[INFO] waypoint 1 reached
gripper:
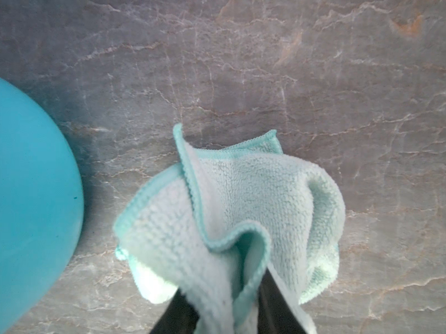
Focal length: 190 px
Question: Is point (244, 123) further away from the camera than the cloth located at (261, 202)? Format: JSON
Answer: {"answer": true}

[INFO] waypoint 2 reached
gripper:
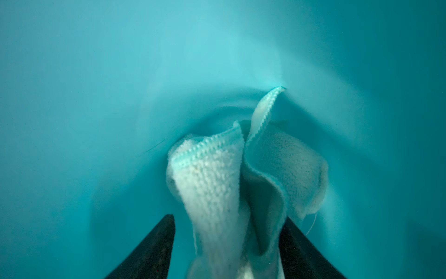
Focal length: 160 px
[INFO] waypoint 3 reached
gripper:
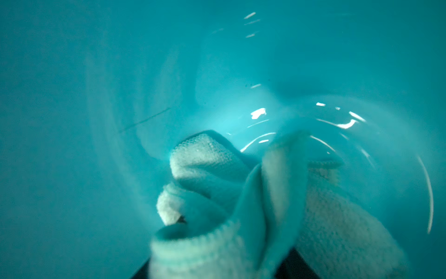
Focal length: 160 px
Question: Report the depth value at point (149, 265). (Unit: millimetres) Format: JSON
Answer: {"answer_mm": 67}

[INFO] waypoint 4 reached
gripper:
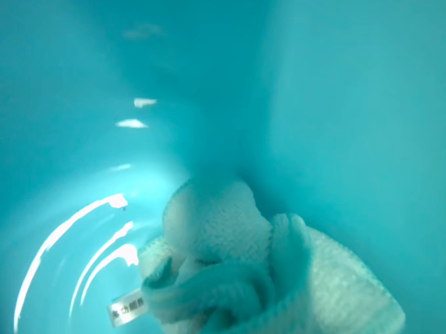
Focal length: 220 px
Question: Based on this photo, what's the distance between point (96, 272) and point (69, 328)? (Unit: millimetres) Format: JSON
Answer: {"answer_mm": 24}

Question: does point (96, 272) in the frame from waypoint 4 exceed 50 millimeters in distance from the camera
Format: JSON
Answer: {"answer": true}

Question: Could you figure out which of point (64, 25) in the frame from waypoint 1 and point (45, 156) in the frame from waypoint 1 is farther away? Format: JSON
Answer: {"answer": "point (64, 25) in the frame from waypoint 1"}

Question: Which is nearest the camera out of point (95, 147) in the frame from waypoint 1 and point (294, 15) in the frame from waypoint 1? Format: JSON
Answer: {"answer": "point (294, 15) in the frame from waypoint 1"}

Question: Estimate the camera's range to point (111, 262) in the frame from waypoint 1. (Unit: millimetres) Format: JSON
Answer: {"answer_mm": 151}

